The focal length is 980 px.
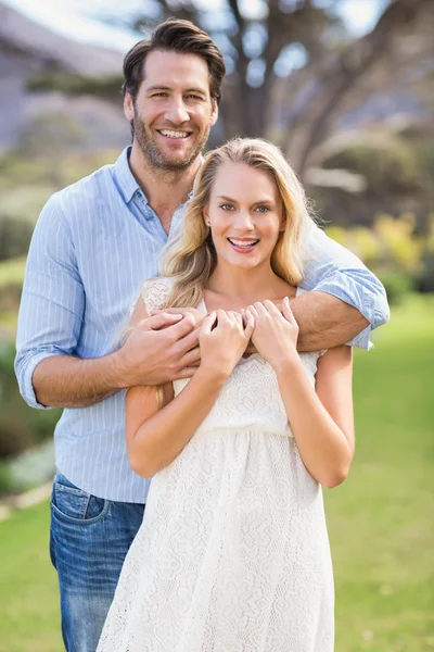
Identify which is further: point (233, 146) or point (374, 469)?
point (374, 469)

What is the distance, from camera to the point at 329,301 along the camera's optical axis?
2.00 metres

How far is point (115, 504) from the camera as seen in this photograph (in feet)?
7.39

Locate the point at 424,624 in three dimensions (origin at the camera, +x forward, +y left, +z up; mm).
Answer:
(4398, -933, -1337)

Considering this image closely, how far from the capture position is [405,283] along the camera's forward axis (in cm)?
1288

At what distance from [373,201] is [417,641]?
9.63 meters

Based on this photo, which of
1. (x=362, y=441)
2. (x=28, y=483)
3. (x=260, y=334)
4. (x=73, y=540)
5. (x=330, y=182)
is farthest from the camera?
(x=330, y=182)

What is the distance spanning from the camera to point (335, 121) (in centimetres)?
954

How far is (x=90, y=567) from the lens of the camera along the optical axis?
2.28m

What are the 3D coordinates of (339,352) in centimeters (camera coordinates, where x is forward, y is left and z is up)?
(205, -26, -6)

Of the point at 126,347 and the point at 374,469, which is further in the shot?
the point at 374,469

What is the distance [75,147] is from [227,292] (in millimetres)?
8824

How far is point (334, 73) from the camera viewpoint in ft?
30.1

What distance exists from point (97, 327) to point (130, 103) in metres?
0.58

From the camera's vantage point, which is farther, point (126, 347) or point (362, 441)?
point (362, 441)

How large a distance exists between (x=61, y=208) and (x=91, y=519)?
2.35 feet

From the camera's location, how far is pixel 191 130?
2.28m

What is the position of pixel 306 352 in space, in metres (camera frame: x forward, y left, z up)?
(2.03, -0.19, -0.06)

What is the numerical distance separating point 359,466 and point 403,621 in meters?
2.58

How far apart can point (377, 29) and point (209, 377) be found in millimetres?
7375

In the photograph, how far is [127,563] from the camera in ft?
6.65

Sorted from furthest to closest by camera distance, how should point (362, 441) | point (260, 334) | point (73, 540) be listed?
point (362, 441)
point (73, 540)
point (260, 334)

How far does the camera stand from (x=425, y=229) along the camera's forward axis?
525 inches
